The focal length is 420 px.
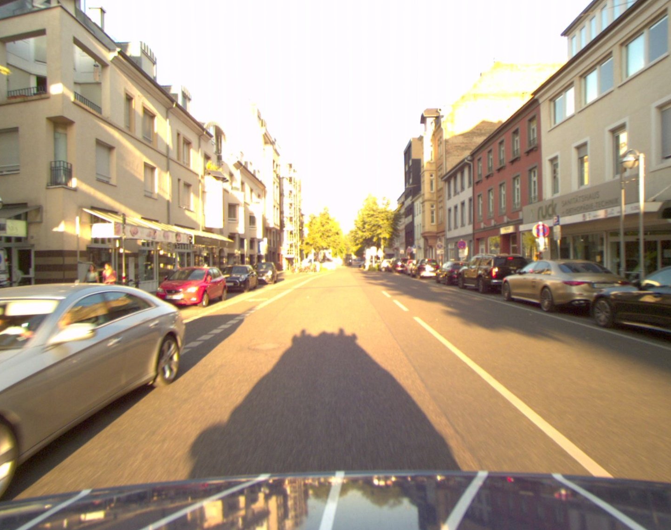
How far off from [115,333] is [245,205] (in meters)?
38.3

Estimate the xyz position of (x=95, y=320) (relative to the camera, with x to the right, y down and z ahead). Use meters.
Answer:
(-2.42, 0.55, 4.30)

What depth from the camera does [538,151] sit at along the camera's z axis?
2200 cm

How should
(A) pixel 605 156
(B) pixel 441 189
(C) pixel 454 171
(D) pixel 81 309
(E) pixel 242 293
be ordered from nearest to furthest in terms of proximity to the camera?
(D) pixel 81 309
(A) pixel 605 156
(E) pixel 242 293
(C) pixel 454 171
(B) pixel 441 189

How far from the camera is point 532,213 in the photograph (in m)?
20.0

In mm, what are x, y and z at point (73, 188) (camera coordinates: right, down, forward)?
(-9455, -2792, 15362)

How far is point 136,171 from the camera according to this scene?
19774mm

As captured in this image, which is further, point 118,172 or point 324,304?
point 118,172

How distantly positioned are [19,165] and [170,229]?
9262mm

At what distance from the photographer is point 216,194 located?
99.0ft

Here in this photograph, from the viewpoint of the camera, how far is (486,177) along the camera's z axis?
98.5ft

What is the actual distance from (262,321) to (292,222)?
189 ft

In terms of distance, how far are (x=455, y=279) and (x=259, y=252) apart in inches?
1102

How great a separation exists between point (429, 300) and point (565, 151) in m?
10.3

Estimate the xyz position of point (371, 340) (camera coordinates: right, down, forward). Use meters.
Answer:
(0.71, 1.46, 8.24)

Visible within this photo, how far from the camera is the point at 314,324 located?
35.0ft

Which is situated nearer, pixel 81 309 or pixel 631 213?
pixel 81 309

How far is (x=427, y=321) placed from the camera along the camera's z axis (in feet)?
34.2

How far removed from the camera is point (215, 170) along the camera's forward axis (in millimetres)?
30068

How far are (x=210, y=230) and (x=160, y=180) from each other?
27.3 ft

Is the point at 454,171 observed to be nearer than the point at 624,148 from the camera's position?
No

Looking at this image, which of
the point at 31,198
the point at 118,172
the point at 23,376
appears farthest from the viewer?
the point at 118,172

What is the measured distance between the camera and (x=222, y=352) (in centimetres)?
792
